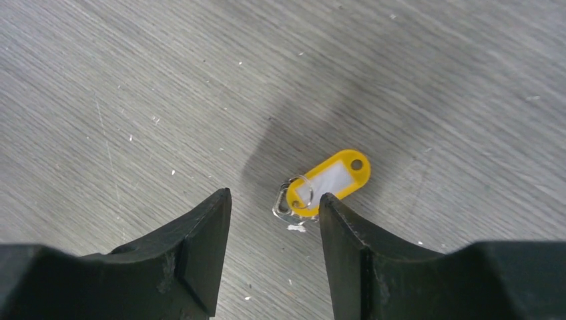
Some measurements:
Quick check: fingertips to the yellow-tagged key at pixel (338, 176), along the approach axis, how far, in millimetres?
11
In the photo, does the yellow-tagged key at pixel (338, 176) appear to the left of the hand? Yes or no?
No.
